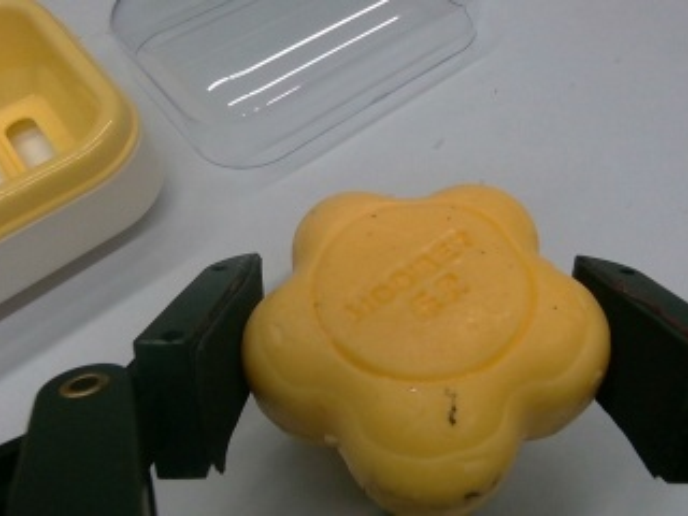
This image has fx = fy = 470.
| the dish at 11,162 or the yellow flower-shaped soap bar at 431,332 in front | yellow flower-shaped soap bar |
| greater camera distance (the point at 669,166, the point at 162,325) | point at 669,166 |
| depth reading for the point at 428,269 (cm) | 7 |
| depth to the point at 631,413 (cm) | 7 |
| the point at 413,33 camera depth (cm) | 20 |
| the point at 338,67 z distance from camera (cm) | 19 |
